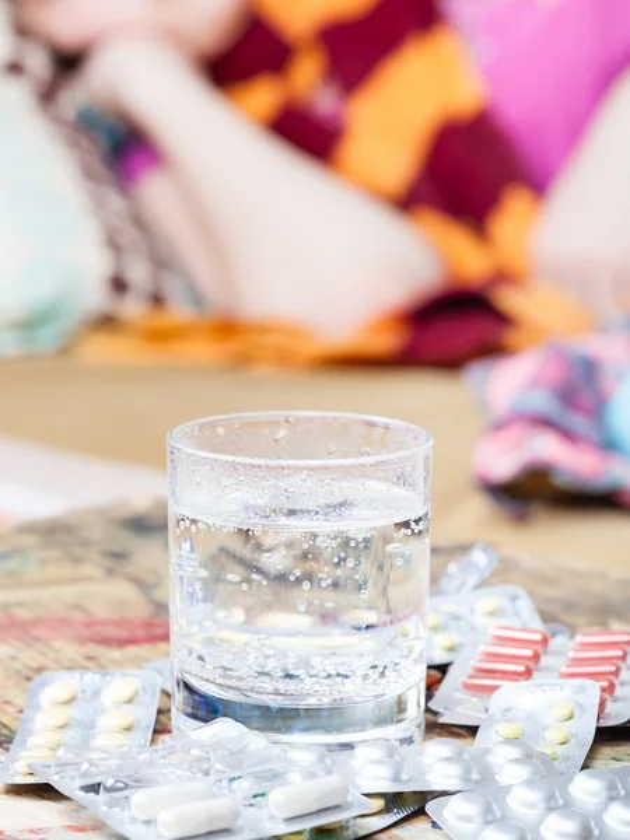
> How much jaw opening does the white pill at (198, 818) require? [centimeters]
0.8 centimetres.
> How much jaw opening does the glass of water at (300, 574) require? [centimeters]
7.2 centimetres.
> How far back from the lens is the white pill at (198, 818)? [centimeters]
47.0 centimetres.
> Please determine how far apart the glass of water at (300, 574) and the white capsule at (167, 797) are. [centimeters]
8.2 centimetres.
